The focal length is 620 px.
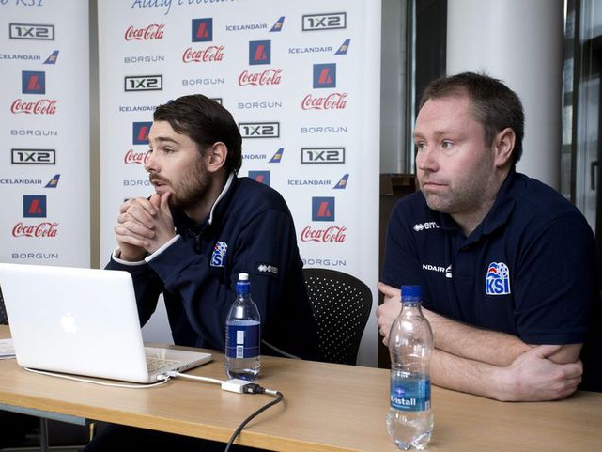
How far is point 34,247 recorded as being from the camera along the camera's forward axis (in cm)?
375

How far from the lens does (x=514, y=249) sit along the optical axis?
1583 millimetres

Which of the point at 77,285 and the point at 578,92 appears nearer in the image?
the point at 77,285

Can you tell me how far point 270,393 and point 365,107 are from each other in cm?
228

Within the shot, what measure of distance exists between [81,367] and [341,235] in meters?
2.11

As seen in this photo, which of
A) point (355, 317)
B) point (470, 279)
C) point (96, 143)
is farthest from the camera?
point (96, 143)

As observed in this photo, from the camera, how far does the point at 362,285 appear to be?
2.35 meters

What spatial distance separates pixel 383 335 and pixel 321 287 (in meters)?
0.74

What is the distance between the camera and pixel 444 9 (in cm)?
485

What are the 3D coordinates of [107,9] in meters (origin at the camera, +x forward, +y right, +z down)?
(3.76, -1.16, -1.30)

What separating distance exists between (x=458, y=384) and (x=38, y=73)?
3.29 meters

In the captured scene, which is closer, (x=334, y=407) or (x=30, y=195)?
(x=334, y=407)

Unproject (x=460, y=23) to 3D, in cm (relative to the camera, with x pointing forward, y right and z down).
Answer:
(333, 85, -109)

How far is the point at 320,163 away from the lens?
3.48 meters

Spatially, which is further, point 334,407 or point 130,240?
point 130,240

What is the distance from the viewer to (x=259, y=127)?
140 inches

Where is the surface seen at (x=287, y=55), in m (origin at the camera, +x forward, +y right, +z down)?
(3.53, -0.07, -0.96)

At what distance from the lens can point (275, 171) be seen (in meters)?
3.56

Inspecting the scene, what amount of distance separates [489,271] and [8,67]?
3266 mm

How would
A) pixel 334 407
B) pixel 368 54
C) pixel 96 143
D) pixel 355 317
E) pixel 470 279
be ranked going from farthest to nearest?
pixel 96 143
pixel 368 54
pixel 355 317
pixel 470 279
pixel 334 407

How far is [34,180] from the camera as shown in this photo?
375 cm

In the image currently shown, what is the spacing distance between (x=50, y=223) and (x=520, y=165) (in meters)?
2.70

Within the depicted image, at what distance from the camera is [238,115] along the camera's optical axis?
141 inches
